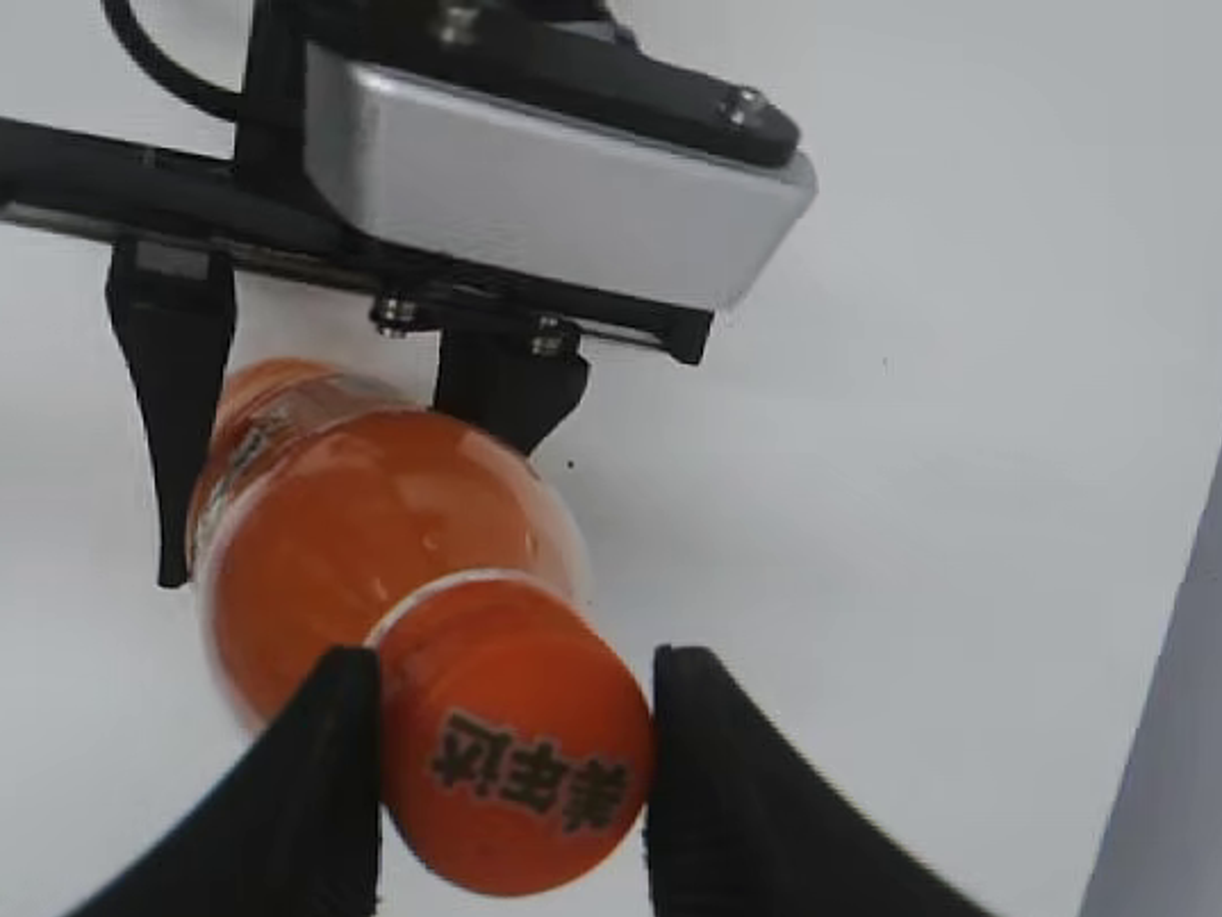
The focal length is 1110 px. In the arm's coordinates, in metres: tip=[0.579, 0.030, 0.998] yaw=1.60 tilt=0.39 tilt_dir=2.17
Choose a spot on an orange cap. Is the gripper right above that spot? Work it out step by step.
Orange cap: pixel (515, 772)
Where the gripper would land: (520, 738)
Error right in the picture ≈ -0.003 m
Error up in the picture ≈ 0.000 m
Picture right, in the arm's axes = (cos(yaw), sin(yaw)) = (cos(1.60), sin(1.60)) = (-0.029, 1.000)
Picture up, in the arm's axes = (-sin(yaw), cos(yaw)) = (-1.000, -0.029)
Move = error right * picture right + error up * picture up = -0.003 * (-0.029, 1.000) + 0.000 * (-1.000, -0.029) = (0.000, -0.003) m
Goal = tip + move = (0.579, 0.030) + (0.000, -0.003) = (0.579, 0.027) m
Length of the move = sqrt(0.000^2 + (-0.003)^2) = 0.003 m
Lined up (within 0.02 m)? 0.003 < 0.02, so yes
